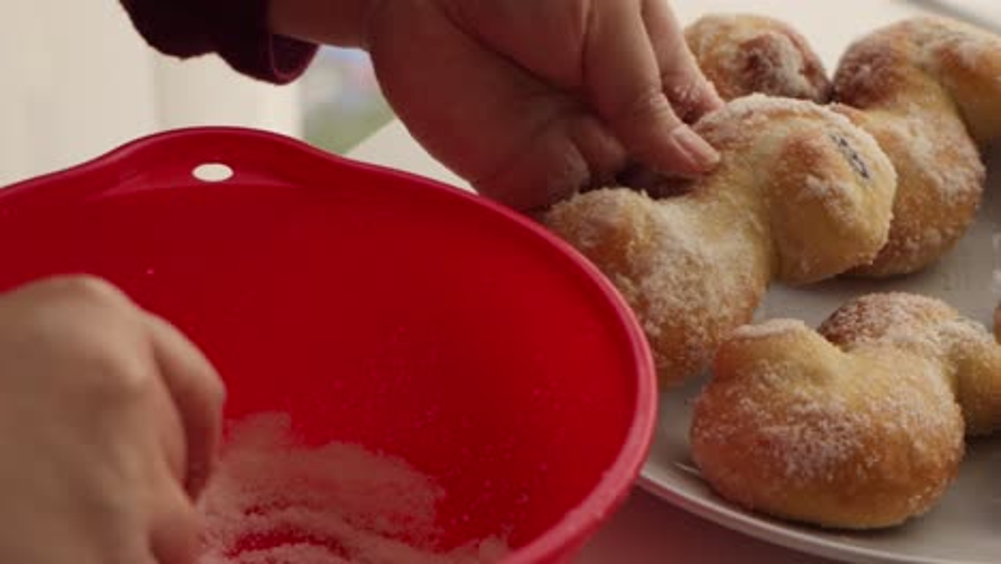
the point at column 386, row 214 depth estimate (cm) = 56
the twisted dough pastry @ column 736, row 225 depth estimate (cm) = 61
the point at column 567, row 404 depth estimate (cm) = 52
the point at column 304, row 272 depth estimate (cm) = 57
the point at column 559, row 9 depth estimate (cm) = 62
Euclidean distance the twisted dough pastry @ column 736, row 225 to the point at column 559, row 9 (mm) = 84
